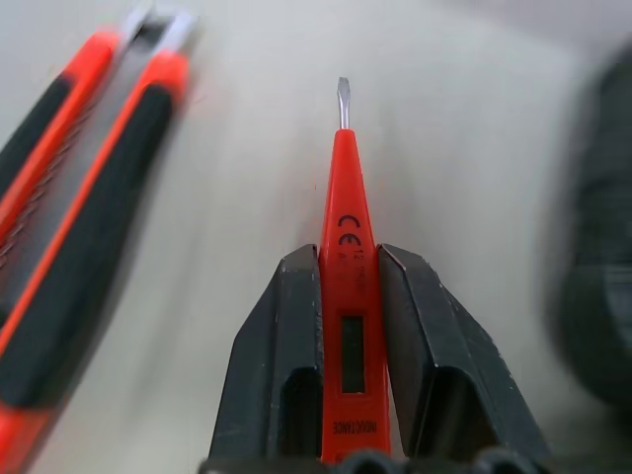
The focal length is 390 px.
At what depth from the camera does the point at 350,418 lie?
0.081 metres

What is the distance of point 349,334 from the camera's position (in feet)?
0.276

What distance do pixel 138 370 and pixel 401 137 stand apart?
10.2cm

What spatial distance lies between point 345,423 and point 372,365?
13 millimetres

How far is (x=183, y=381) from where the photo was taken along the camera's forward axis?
0.095m

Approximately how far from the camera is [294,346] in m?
0.062

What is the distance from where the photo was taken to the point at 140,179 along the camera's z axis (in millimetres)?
108

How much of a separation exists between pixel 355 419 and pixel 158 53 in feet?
0.403

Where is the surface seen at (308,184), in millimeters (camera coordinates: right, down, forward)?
(-2, -16, 117)

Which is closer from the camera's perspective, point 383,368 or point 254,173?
point 383,368

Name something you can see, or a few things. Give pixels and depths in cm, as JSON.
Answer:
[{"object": "orange-and-black utility knife", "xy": [84, 197], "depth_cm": 9.9}]

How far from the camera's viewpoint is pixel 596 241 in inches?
4.17

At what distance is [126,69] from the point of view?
124mm

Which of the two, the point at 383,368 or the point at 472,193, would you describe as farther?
the point at 472,193

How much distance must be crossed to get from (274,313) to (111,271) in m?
0.054

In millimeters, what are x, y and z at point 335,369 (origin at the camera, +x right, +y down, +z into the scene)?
(4, 28, 83)

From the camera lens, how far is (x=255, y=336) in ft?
0.217

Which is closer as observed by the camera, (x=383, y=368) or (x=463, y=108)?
(x=383, y=368)
